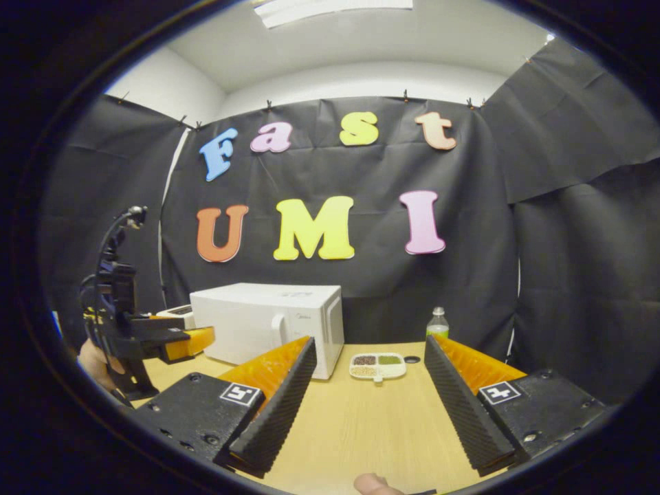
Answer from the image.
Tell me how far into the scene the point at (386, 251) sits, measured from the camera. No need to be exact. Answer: 0.83 meters, roughly.
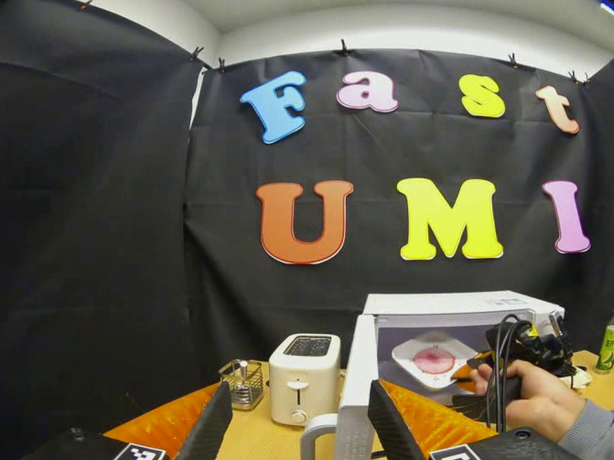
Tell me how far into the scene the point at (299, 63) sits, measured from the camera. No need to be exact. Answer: 1.03 meters, roughly.
